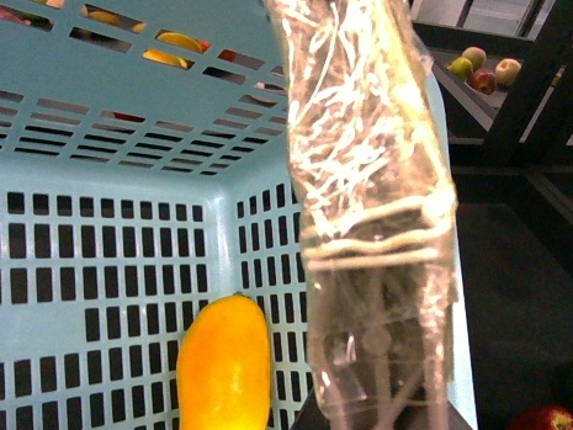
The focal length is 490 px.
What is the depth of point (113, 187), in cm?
33.4
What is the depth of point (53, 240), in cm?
30.7
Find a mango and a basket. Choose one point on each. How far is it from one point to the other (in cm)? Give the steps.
Mango: at (223, 387), depth ~ 29.6 cm
Basket: at (49, 270), depth ~ 30.2 cm
Gap across the image ~ 13.1 cm
Depth gap = 30.2 - 29.6 = 0.6 cm
Distance = sqrt(gap across the image**2 + depth gap**2) = sqrt(13.1**2 + 0.6**2) = 13.1 cm
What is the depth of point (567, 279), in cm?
88.9
